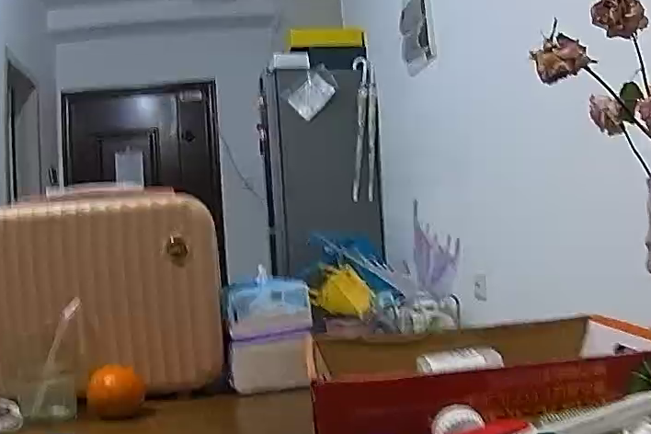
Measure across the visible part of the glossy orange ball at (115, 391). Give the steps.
Physical size: about 6.3 cm
Edge pixels: (86, 391), (144, 391)
Size in the image = 144 - 86 = 58 px
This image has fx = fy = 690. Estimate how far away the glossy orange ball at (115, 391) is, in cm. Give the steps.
Distance from the camera = focal length * physical size / size in the image = 690 * 6.3 / 58 = 74.9 cm
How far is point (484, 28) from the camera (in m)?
2.034
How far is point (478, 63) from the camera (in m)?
2.116
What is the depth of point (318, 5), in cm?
405.2
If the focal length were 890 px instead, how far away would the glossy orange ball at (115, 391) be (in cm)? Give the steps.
Distance from the camera = focal length * physical size / size in the image = 890 * 6.3 / 58 = 96.7 cm
